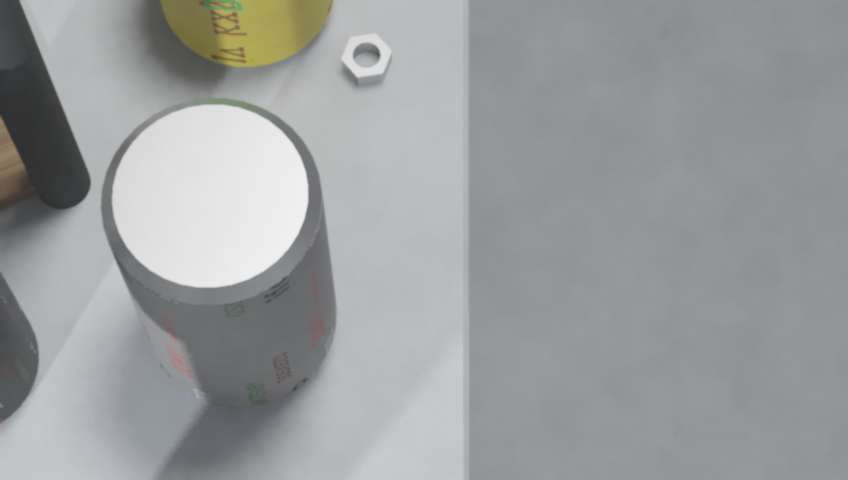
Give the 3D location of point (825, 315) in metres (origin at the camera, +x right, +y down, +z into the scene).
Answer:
(0.322, 0.060, 1.726)

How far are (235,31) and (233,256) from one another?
0.14 meters

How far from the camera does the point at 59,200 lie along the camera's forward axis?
75.9 cm

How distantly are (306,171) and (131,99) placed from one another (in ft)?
0.53

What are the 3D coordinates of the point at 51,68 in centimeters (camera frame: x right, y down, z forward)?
(-13.6, -6.3, 78.6)

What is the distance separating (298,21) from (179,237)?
0.15m

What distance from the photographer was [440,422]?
74.1 cm

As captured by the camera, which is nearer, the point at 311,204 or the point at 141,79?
the point at 311,204

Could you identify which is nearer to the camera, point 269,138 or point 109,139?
point 269,138

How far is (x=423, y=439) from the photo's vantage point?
29.09 inches

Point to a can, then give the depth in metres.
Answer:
[224,249], 0.633 metres

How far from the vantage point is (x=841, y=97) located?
5.873 ft

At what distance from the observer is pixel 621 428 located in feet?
5.56

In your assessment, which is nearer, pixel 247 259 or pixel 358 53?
pixel 247 259

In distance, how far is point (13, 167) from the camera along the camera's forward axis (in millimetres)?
763

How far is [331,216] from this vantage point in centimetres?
76.7

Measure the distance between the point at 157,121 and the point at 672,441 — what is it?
3.599 feet

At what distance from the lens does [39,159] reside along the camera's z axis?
72.3cm
